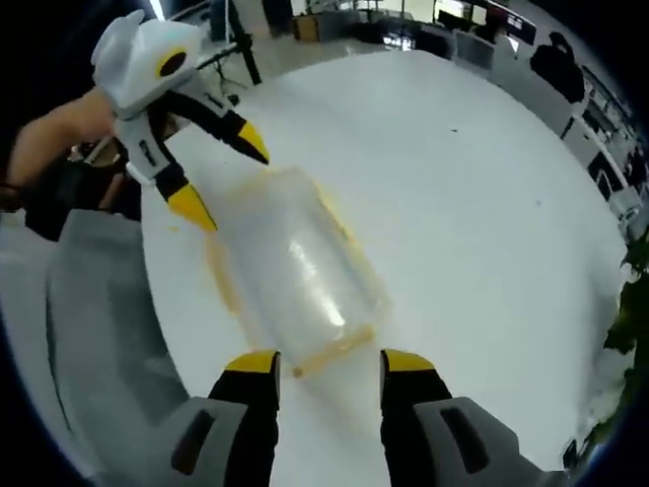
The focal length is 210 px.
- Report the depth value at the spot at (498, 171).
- ~270 millimeters
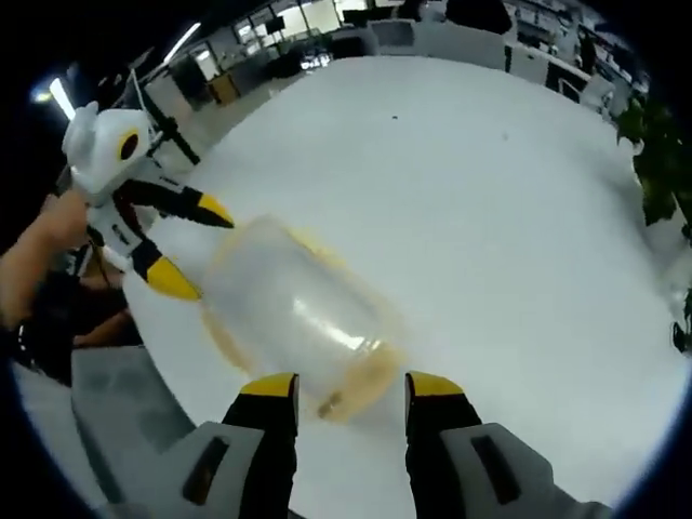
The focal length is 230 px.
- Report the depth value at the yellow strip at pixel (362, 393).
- ~180 millimeters
